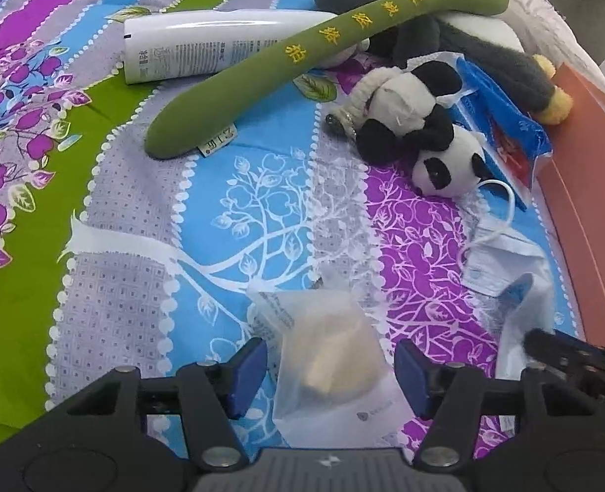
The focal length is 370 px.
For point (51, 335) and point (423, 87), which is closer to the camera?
point (51, 335)

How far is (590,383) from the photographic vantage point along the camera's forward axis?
5.27 inches

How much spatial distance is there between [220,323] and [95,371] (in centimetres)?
6.6

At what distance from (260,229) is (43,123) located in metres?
0.168

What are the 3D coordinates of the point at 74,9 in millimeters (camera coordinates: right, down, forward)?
(-261, -266, 293)

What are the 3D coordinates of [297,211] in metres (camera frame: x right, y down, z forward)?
(-0.003, -0.022, 0.232)

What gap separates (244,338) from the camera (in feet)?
0.541

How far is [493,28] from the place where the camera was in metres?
0.316

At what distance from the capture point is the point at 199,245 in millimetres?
200

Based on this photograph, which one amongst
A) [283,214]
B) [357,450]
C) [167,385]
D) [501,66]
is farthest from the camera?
[501,66]

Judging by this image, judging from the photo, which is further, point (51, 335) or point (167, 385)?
point (51, 335)

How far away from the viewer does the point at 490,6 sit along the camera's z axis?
31.4 centimetres

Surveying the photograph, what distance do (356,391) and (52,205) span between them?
0.190 m

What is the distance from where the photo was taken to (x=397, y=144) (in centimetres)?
26.7

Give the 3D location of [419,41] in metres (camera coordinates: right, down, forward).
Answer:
(0.115, -0.211, 0.324)

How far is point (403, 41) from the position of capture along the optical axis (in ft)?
1.079

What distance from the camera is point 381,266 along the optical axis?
217 mm

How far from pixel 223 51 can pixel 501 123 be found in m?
0.252

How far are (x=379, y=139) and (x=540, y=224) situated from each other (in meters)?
0.189

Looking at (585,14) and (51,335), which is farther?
(585,14)

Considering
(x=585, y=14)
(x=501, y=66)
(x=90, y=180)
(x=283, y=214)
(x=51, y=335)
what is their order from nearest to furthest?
(x=51, y=335) → (x=90, y=180) → (x=283, y=214) → (x=501, y=66) → (x=585, y=14)

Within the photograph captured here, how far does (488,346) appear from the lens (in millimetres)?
207

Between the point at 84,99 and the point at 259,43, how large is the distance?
0.148 m
